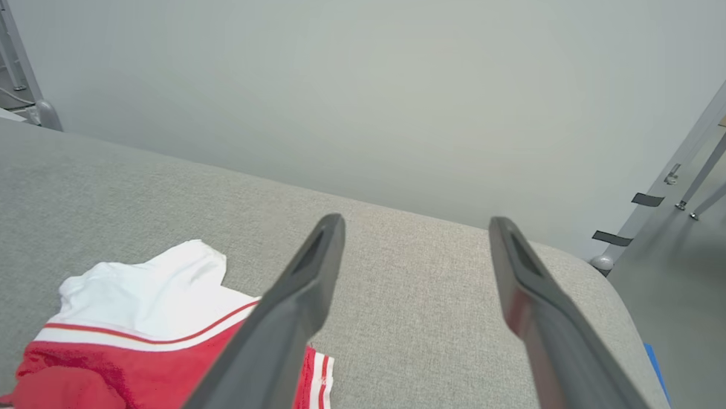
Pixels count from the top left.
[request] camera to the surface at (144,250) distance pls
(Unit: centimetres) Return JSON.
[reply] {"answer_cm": 37}
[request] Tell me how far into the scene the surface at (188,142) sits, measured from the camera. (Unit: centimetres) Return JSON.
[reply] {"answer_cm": 76}
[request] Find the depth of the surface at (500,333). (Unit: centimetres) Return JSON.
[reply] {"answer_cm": 34}
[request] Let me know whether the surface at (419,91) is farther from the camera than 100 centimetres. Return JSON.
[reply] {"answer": false}
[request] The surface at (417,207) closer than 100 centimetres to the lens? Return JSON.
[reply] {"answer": true}
